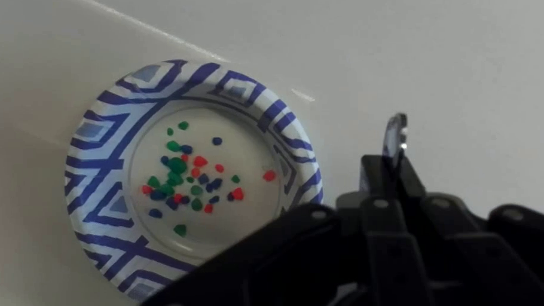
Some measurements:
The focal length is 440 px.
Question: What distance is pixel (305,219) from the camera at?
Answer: 11.9 cm.

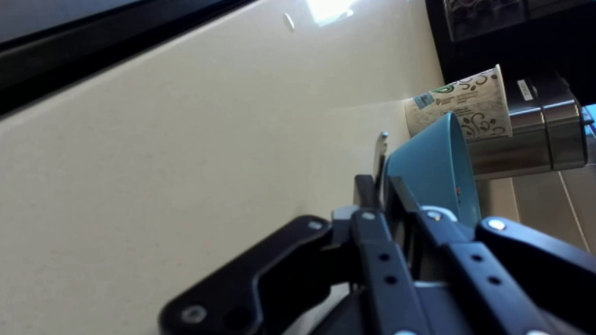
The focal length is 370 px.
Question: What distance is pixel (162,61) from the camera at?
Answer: 14.1 cm.

